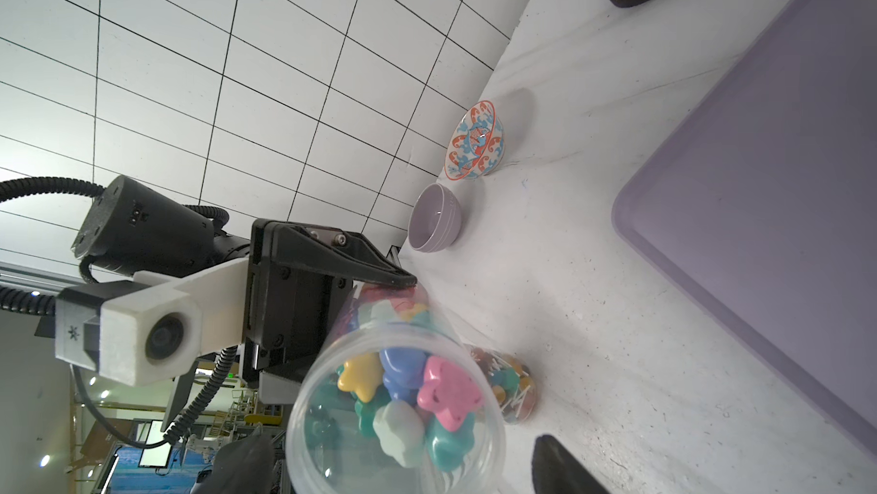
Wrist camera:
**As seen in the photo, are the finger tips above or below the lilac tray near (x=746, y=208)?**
Below.

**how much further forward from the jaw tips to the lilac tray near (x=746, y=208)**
171mm.

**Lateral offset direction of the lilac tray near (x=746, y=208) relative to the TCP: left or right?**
Right.

